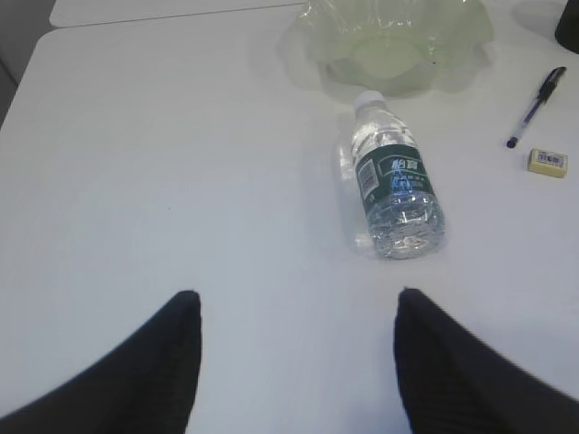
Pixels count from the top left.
The pale green wavy plate @ <399, 35> has a depth from the camera of 580 millimeters.
When pixel <282, 344> and pixel <136, 143> are compared by camera distance, the farther is pixel <136, 143>.
From the lens, the small eraser @ <548, 162> is about 431 millimeters away.
The real-world distance between the pale green wavy plate @ <399, 35> and the small eraser @ <548, 162> is approximately 257 millimeters.
The range from the camera to pixel <270, 373> is 339 millimeters.
Seen from the camera, pixel <564, 268> lies at a depth of 377 millimeters.
Along the camera's viewing axis, pixel <393, 361> is 339 millimeters out.
The camera is separated from pixel <214, 323> by 364 millimeters.
